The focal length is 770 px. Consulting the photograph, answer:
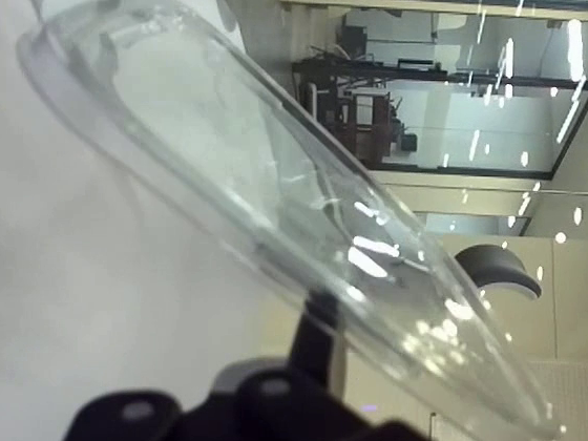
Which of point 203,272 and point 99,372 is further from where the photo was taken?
point 203,272

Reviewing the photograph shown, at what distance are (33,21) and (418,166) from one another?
663.9cm

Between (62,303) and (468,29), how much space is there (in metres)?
5.616

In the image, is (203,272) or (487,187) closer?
(203,272)

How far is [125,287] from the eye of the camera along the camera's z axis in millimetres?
403

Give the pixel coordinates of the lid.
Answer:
[284,196]

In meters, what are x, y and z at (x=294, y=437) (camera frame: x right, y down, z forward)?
(0.000, 0.029, 0.103)

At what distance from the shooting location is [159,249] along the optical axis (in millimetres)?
457

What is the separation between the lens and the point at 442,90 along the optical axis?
610.0cm

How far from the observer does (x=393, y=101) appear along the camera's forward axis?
627.8cm

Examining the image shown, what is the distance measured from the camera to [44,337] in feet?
1.020

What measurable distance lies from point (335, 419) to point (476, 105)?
20.610ft

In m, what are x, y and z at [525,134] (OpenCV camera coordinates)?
(1.941, -0.723, 6.270)

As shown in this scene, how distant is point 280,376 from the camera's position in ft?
0.389

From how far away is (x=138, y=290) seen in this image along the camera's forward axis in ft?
1.384

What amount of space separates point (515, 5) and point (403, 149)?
5.697 feet

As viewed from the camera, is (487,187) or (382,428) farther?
(487,187)

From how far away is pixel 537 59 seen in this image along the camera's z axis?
5657mm
